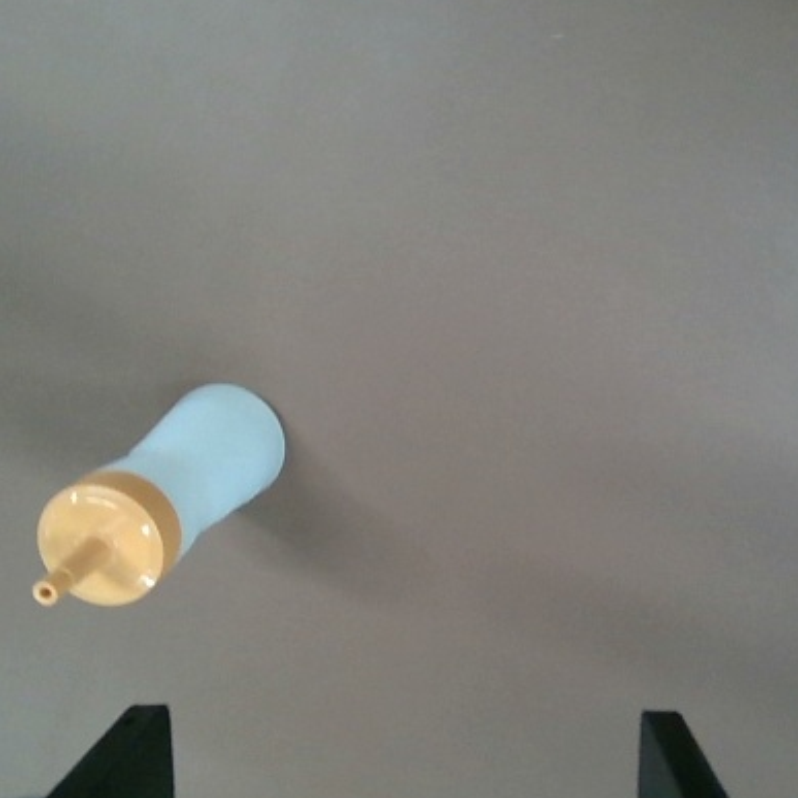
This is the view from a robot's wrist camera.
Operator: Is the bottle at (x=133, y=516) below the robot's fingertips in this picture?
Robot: no
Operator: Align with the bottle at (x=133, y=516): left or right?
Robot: left
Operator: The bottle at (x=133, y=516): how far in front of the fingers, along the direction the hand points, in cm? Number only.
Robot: 15.3
